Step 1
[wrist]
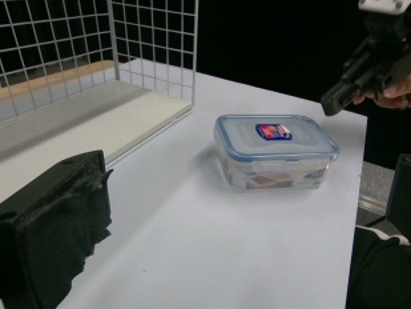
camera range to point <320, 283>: 22.1 centimetres
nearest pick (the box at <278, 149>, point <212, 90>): the box at <278, 149>
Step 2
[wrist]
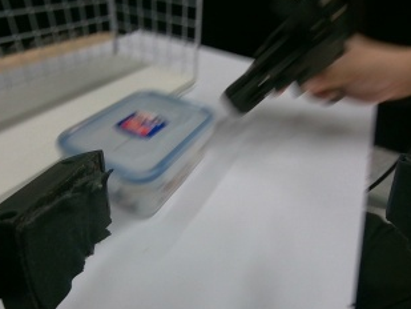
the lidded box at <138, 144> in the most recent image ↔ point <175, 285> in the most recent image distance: 10.7 centimetres
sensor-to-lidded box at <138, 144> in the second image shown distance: 23.1 centimetres
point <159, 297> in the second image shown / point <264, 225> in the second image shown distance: 9.9 centimetres
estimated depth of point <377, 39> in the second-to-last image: 33.9 centimetres
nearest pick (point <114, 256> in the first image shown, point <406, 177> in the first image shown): point <406, 177> in the first image shown
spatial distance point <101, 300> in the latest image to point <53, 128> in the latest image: 18.8 centimetres
